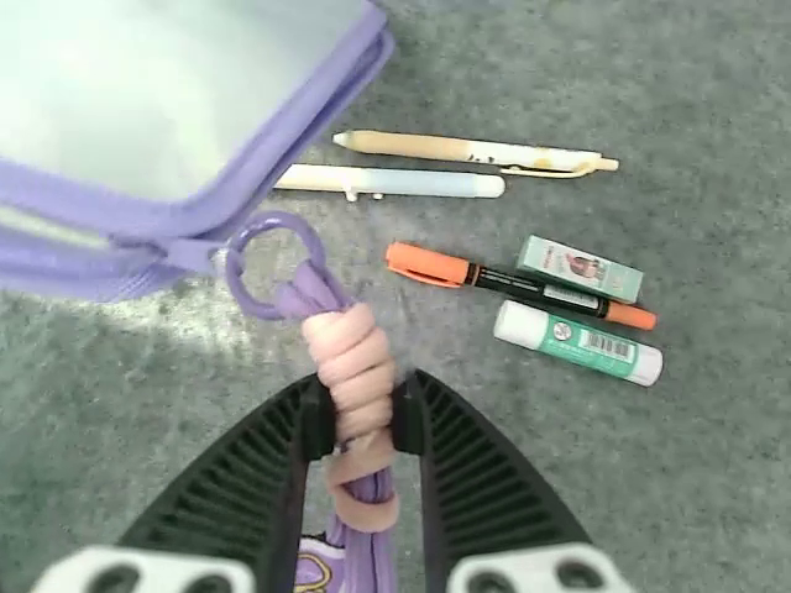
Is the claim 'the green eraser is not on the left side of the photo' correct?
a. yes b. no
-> a
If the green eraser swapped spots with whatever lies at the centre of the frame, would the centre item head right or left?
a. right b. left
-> a
